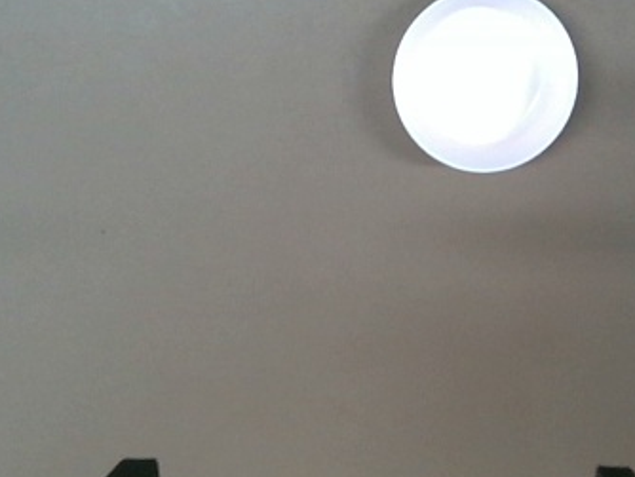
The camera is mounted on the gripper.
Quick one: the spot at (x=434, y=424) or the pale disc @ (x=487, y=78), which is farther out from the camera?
spot at (x=434, y=424)
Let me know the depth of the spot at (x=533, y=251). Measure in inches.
21.2
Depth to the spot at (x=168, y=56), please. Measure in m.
0.537
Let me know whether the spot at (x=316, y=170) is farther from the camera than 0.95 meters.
No
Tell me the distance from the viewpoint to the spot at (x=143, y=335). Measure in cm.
60.2
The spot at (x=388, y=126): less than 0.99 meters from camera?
Yes
